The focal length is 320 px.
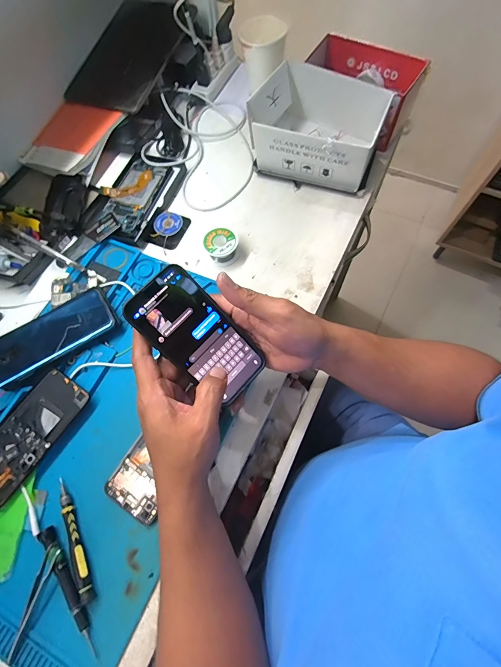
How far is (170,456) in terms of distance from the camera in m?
0.278

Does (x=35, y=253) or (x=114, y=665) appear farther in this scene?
(x=35, y=253)

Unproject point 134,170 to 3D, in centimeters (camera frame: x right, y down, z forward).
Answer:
(-20.5, -28.8, 56.4)

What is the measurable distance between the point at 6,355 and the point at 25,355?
2.9cm

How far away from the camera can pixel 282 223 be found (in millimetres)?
516

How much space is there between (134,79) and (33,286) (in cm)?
53.4

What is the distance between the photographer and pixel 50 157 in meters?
0.557

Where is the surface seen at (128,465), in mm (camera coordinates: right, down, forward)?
(-146, 158, 384)

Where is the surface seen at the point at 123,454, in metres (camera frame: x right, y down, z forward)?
(-0.157, 0.149, 0.395)

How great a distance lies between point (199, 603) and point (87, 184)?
0.610m

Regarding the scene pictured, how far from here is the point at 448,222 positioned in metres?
1.348

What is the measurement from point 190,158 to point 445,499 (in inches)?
24.29

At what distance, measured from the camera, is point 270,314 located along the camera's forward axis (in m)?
0.298

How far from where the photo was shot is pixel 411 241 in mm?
1319

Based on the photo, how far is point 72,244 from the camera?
1.715 ft

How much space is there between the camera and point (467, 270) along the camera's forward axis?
1.252m

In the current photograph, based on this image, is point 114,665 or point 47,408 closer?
point 114,665

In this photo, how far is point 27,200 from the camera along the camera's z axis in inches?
21.83

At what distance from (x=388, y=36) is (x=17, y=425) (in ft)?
5.940

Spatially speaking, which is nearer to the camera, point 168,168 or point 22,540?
point 22,540

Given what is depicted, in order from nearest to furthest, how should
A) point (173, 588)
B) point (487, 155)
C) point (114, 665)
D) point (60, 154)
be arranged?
point (173, 588), point (114, 665), point (60, 154), point (487, 155)

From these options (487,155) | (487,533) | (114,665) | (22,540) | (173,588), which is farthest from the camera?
(487,155)

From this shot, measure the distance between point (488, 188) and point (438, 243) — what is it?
0.895 feet
